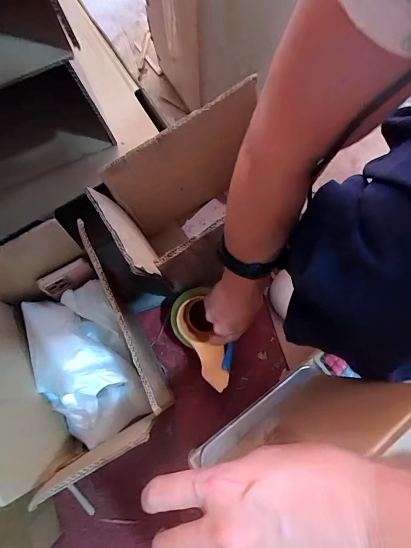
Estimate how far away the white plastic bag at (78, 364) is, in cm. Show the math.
Edges: (41, 301), (97, 446)
True size ≈ 21.5 cm
Size in the image = √((97 − 41)² + (446 − 301)²) = 155 px
Focal length ≈ 350 px
Distance from the camera = focal length × true size / size in the image = 350 × 21.5 / 155 = 48.5 cm
